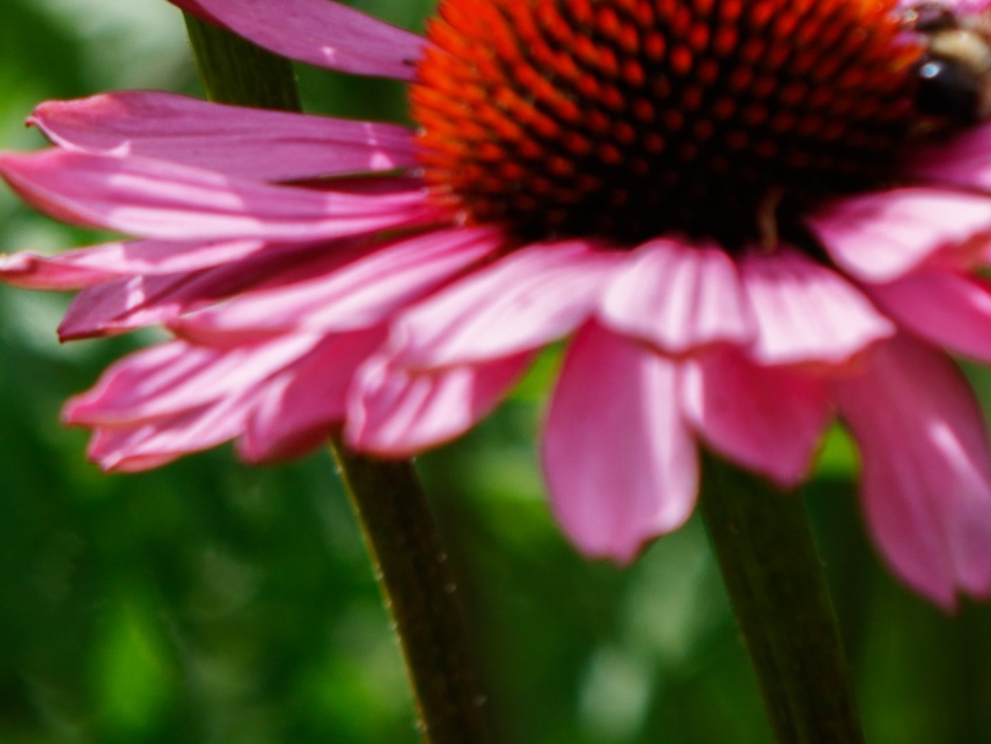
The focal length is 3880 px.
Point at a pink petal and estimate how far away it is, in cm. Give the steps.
Pixel: (226, 134)
Edges: (31, 117), (416, 156)
Size in pixels = √((416 − 31)² + (156 − 117)²) = 387 px
Actual size ≈ 2.8 cm
Depth = focal length × actual size / size in pixels = 3880 × 2.8 / 387 = 28.1 cm
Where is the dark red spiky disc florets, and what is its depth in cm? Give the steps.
Pixel: (662, 57)
Edges: (413, 88), (913, 37)
Size in pixels = √((913 − 413)² + (88 − 37)²) = 503 px
Actual size ≈ 3.5 cm
Depth = focal length × actual size / size in pixels = 3880 × 3.5 / 503 = 27.0 cm
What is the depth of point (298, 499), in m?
0.44
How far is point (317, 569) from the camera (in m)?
0.44
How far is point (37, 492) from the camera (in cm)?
43.8
